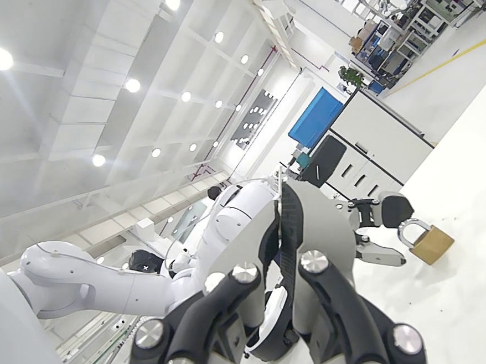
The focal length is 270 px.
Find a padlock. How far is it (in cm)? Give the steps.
Pixel: (432, 244)
Opposite edges: (413, 253), (432, 225)
Size in pixels = √((432 - 413)² + (253 - 225)²) = 34 px
True size ≈ 4.2 cm
Depth = focal length × true size / size in pixels = 270 × 4.2 / 34 = 33.4 cm
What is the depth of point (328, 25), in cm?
504.5
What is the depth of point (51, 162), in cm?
348.7
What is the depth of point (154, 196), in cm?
613.9
